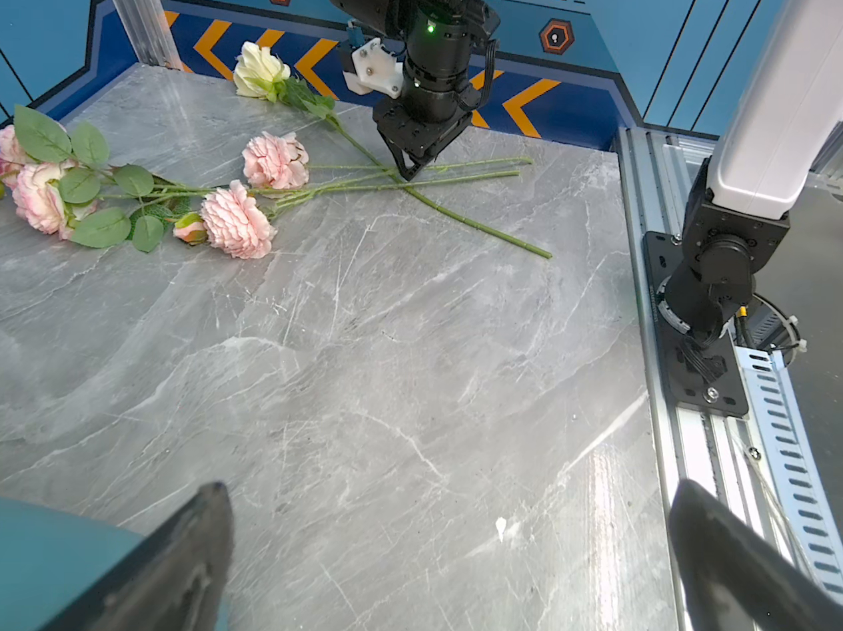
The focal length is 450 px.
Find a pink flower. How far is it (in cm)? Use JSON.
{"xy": [240, 232], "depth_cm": 42.0}
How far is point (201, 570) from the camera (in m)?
0.080
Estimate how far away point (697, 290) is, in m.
0.409
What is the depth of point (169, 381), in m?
0.367
